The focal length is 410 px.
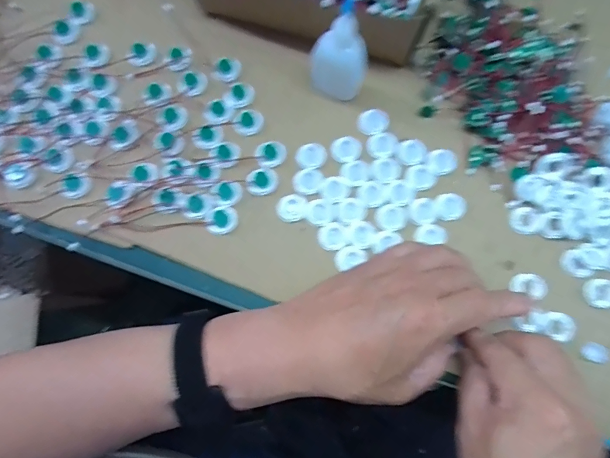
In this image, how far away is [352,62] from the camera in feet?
1.048

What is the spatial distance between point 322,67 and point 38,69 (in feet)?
0.817

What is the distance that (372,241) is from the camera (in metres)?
0.334

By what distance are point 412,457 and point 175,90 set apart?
0.442 m

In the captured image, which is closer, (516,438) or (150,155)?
(516,438)

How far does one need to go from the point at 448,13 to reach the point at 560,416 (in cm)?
34.5

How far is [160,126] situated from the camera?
34.9 centimetres

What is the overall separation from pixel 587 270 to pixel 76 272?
0.817 m

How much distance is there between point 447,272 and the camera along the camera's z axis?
0.289 meters

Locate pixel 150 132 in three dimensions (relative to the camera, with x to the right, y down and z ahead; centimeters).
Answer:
(-13.1, -8.2, 34.7)

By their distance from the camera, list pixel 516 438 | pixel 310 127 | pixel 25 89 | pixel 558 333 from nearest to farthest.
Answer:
pixel 516 438 < pixel 558 333 < pixel 25 89 < pixel 310 127

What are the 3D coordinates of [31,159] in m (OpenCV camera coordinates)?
(-0.229, -0.059, 0.343)

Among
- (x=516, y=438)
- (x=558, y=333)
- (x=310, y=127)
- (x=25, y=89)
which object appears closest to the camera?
(x=516, y=438)

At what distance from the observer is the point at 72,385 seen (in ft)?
0.876

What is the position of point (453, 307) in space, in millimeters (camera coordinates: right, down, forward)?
(96, 51, 261)

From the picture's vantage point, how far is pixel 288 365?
26.6 centimetres

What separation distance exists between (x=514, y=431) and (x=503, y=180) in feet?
0.650

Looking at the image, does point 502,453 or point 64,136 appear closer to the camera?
point 502,453

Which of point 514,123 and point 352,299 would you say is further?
point 514,123

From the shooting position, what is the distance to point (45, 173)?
1.112 ft

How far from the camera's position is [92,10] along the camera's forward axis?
38.0 centimetres

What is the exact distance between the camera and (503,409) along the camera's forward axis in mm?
246

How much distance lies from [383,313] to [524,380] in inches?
3.72
